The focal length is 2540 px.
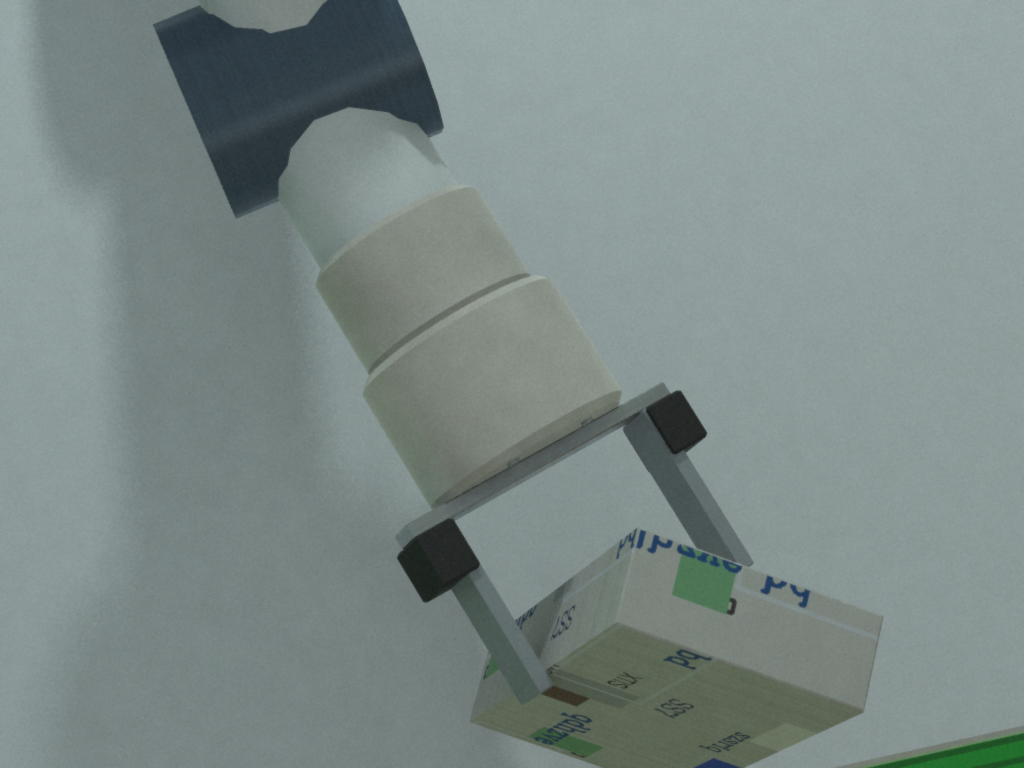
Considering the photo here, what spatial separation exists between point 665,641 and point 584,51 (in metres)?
0.368

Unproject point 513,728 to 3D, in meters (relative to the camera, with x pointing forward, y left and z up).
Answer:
(0.990, -0.001, -0.134)

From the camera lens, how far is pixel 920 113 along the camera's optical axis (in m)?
1.125

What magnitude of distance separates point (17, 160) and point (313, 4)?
0.800 feet

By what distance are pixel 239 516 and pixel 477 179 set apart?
0.182 m

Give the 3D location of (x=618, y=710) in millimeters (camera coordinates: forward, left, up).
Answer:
(934, -39, -120)

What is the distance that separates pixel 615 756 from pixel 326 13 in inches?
12.09

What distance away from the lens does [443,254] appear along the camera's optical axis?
3.035 ft

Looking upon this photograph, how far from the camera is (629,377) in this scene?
1100 millimetres

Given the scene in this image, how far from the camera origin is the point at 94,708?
1.071 m

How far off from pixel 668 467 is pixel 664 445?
10mm

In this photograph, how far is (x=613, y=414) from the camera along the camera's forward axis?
95.6cm

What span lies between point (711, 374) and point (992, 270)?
13.2 centimetres

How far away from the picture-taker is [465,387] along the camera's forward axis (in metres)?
0.912

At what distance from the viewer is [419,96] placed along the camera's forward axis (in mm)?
945

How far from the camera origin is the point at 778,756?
1.064 meters

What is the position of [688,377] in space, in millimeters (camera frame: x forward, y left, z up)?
(1100, -76, 3)

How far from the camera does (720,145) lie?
3.682 feet
